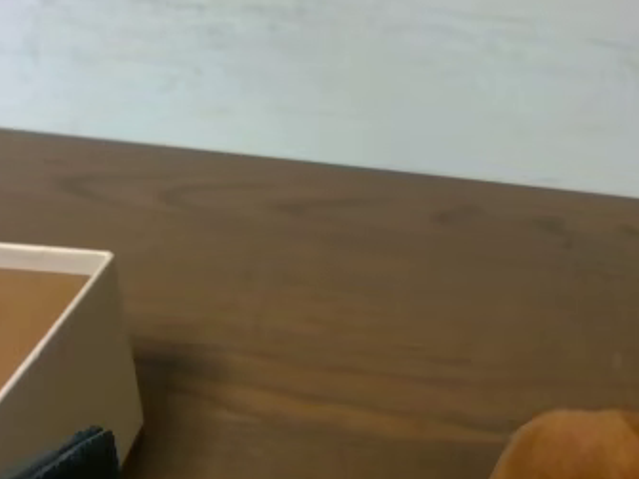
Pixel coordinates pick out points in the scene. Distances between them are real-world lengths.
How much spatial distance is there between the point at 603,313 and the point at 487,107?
23.7 cm

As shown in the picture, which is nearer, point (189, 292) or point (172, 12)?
point (189, 292)

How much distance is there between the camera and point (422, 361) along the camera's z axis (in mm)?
366

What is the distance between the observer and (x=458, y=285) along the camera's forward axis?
439 mm

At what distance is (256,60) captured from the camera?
1.938 ft

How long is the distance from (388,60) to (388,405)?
0.34 metres

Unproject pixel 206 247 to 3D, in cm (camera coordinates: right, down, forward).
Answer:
(-8.2, 0.6, 48.0)

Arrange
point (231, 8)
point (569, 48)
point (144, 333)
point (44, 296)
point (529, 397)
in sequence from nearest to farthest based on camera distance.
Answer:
point (44, 296)
point (529, 397)
point (144, 333)
point (569, 48)
point (231, 8)

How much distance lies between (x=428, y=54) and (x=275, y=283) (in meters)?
0.26

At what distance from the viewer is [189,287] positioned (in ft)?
1.43

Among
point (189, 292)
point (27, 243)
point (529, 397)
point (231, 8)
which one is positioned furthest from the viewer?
point (231, 8)

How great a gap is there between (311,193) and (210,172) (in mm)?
103

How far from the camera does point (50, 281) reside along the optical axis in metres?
0.28

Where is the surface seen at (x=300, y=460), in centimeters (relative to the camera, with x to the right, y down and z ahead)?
(-0.8, 10.8, 30.3)

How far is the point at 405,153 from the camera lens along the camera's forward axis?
0.60 metres

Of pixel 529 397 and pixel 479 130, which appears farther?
pixel 479 130

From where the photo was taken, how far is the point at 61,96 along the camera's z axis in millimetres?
652

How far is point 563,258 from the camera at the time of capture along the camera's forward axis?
0.47m

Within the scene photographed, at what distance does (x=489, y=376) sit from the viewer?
353 mm

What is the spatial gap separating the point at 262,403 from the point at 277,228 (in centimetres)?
19.4

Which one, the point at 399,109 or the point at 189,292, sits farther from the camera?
the point at 399,109

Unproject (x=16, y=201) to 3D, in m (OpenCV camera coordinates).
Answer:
(-0.243, -0.031, 0.540)

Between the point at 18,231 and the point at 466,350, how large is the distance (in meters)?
0.34
